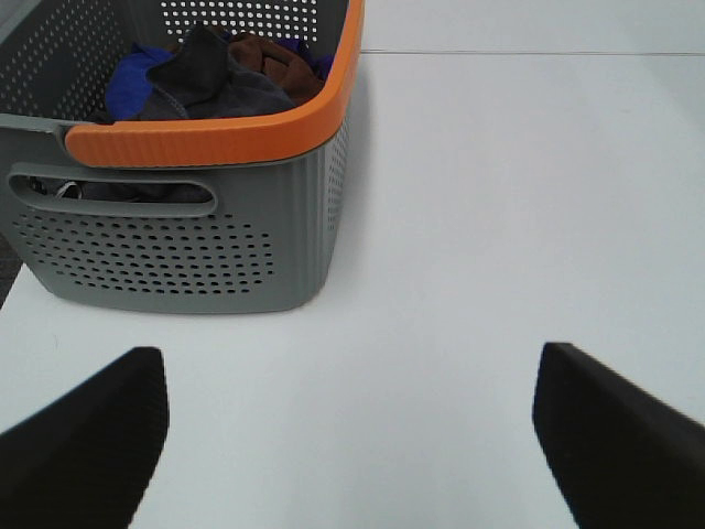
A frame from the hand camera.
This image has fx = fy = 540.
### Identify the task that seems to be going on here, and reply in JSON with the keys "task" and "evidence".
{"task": "probably handling laundry, such as taking cloth items out of a basket or putting them in", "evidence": "a basket holding crumpled fabric stands beside a clear white surface, with the gripper's two dark fingers open over that surface"}

### Estimate the true distance between point column 506, row 417 and the brown cloth @ column 277, row 60. No need to be exact.
approx. 41cm

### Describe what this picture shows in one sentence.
A grey perforated basket with an orange rim, holding crumpled dark, blue and brown fabrics, sits at the upper left of a mostly empty white surface, with two black gripper fingers reaching in from the bottom corners.

### Camera distance of the brown cloth @ column 277, row 60? No need to be exact.
approx. 57cm

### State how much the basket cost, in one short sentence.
The photo doesn't show what the basket cost, so I can't tell.

